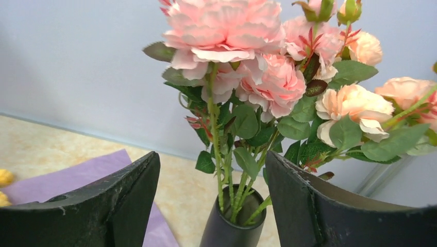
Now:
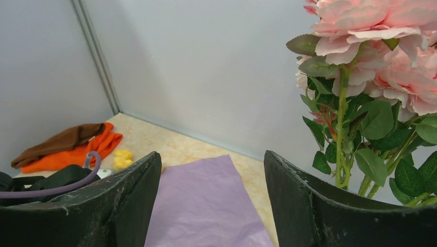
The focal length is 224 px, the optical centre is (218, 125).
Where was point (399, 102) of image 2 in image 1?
[260, 107]
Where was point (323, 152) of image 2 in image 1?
[209, 151]
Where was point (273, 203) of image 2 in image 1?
on the gripper
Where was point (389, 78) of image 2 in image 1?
[252, 85]
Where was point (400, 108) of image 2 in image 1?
[262, 111]
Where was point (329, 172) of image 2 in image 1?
[212, 171]
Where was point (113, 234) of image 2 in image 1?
on the gripper
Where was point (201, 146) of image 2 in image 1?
[96, 144]
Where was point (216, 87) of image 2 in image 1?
[107, 77]
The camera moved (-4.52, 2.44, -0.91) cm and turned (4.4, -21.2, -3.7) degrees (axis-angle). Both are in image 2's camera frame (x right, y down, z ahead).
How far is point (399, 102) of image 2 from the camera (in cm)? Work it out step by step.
Same point in image 1: (260, 107)
Lens distortion: small
Corrected for the turn = (260, 107) rotated by (-4.4, 21.2, 3.7) degrees = (357, 129)
Parallax in x = 357 - 399 = -42 px
Pixels from centre = 357 - 218 = 139 px
Depth = (focal length * move right - pixels from centre * move ahead) / parallax = (224 * (-4.52) - 139 * (-0.91)) / (-42) = (-1012.48 - (-126.49)) / (-42) = -885.99 / (-42) = 21.1 cm
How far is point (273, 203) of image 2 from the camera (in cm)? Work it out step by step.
Same point in image 1: it moves with the camera, so can't triangulate
Depth by eye: about 12.6 cm
